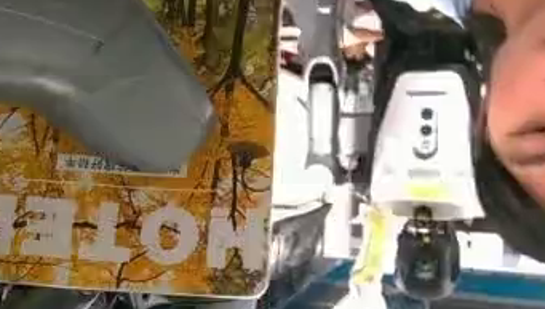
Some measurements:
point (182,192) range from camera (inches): 4.6
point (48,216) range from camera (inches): 4.5
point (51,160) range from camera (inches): 4.6
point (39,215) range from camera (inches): 4.5
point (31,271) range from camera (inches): 4.4
